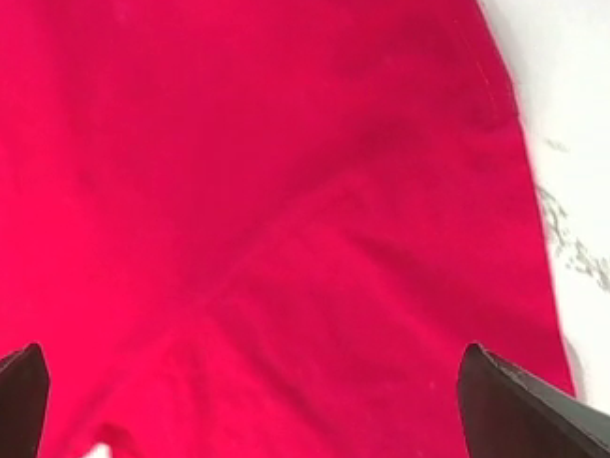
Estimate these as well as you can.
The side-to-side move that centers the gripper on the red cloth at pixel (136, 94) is 43 millimeters to the left.
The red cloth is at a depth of 273 millimeters.
